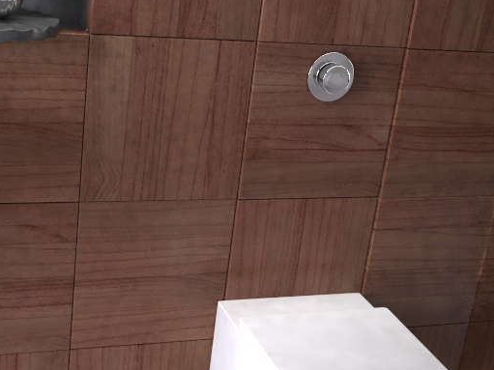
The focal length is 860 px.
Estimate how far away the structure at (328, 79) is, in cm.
165.1
